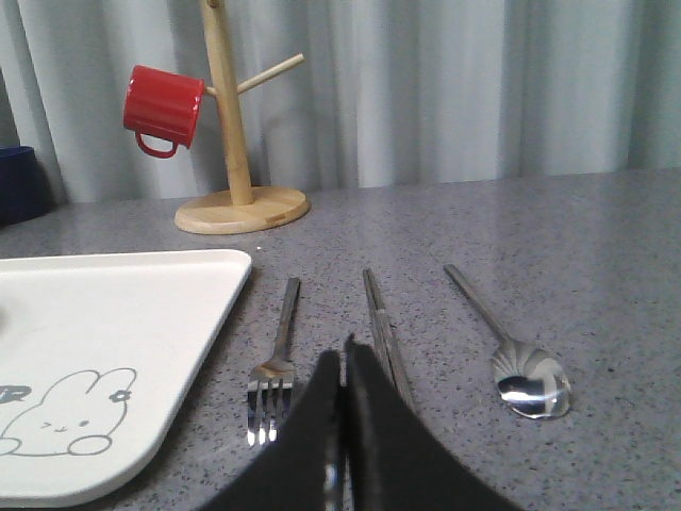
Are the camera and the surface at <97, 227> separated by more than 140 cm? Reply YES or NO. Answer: NO
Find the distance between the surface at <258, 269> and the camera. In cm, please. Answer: ~44.6 cm
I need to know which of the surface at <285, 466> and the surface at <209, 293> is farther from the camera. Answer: the surface at <209, 293>
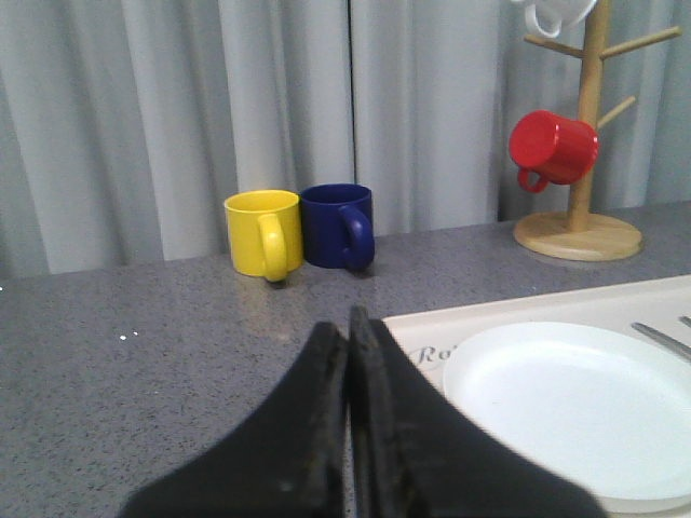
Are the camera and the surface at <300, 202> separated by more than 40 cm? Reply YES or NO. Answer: YES
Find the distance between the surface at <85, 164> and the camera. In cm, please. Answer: ~64.1 cm
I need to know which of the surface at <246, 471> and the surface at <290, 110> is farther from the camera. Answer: the surface at <290, 110>
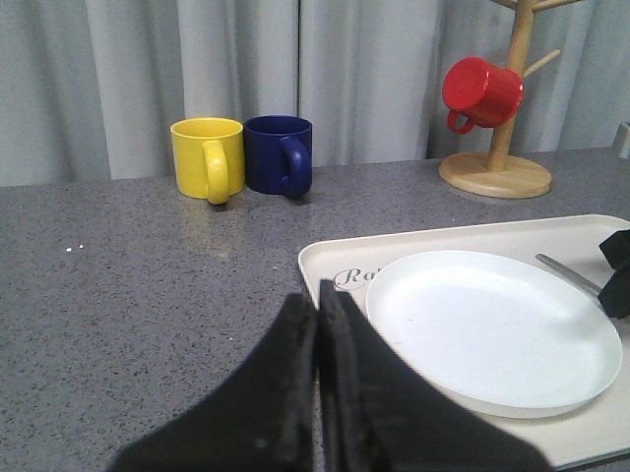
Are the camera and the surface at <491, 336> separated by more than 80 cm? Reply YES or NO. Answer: NO
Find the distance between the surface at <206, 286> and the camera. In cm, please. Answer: ~43.6 cm
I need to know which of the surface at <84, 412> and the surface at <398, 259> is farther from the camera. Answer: the surface at <398, 259>
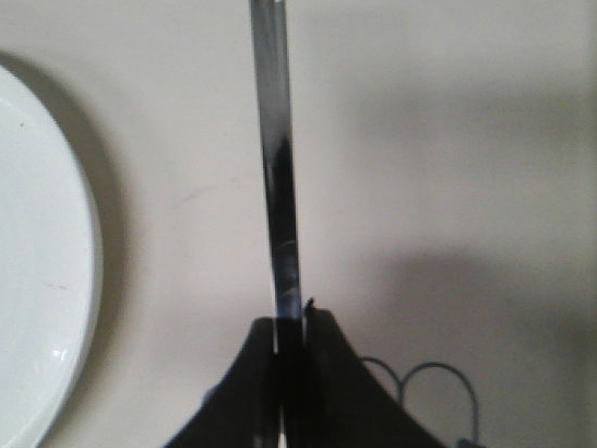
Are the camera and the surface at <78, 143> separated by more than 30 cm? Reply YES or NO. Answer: NO
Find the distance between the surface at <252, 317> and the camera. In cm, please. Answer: ~18.6 cm
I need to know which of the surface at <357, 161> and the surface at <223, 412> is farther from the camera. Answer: the surface at <357, 161>
